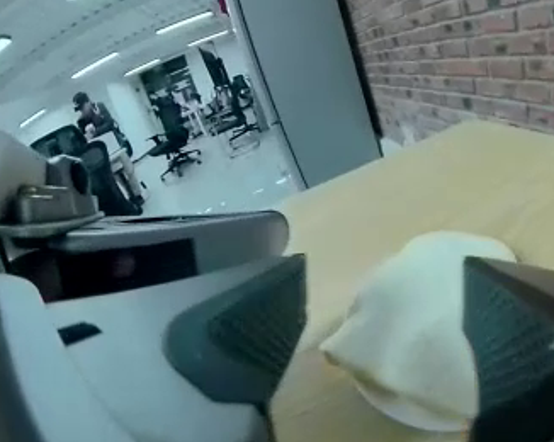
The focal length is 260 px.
Roughly how far is the spot at pixel (x=407, y=230) from the spot at pixel (x=192, y=84) in the actual scene?
a. 225.1 in b. 160.3 in
Answer: a.
Roughly how far is the spot at pixel (x=272, y=124) from the spot at pixel (x=464, y=252) in the actual scene?
a. 18.2 in b. 52.2 in c. 30.8 in
Answer: b.
Roughly how far is the spot at pixel (x=357, y=238) from the spot at pixel (x=415, y=293) in the actual scene?
a. 2.4 in b. 16.0 in c. 4.6 in d. 8.5 in
Answer: c.
Checking: how far is the spot at pixel (x=192, y=84) from my camera right now?
a. 406.6 in b. 847.8 in c. 195.0 in d. 93.5 in
Answer: c.
What is the depth separation between the spot at pixel (x=415, y=293) and the spot at pixel (x=407, y=230), the farther of the two?
a. 10.5 in b. 2.9 in c. 5.5 in
Answer: b.
Which of the two, the spot at pixel (x=272, y=124) or the spot at pixel (x=214, y=72), is further from the camera?
a. the spot at pixel (x=214, y=72) b. the spot at pixel (x=272, y=124)
Answer: a.
camera to the spot at pixel (x=357, y=238) distance pls
a. 30.2 in b. 7.5 in c. 19.0 in d. 12.0 in
Answer: d.
